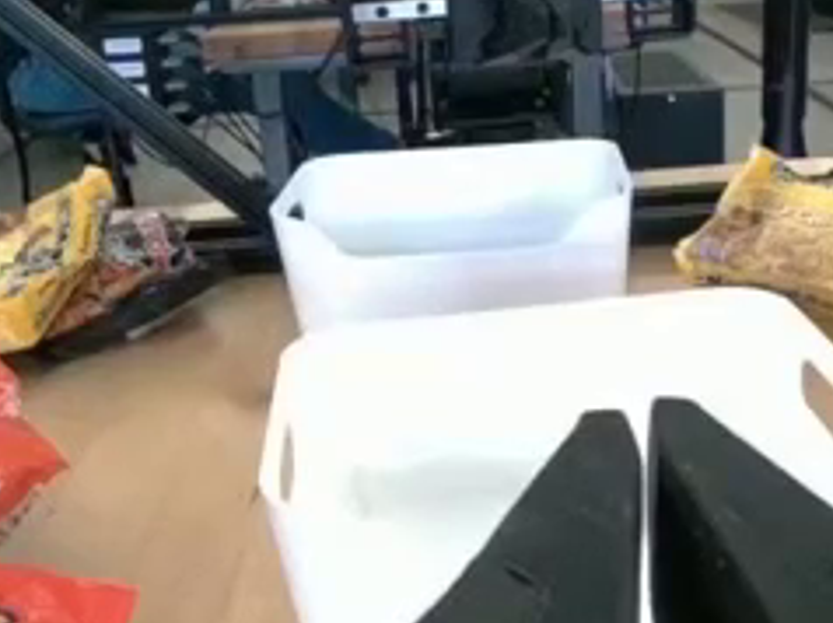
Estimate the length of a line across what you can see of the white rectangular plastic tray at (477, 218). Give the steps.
True size ≈ 18.7 cm
Edge pixels: (280, 248), (628, 208)
Size in the image = √((628 − 280)² + (248 − 208)²) = 350 px
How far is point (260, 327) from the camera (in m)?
0.649
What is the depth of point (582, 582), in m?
0.070
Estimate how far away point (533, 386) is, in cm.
47.1
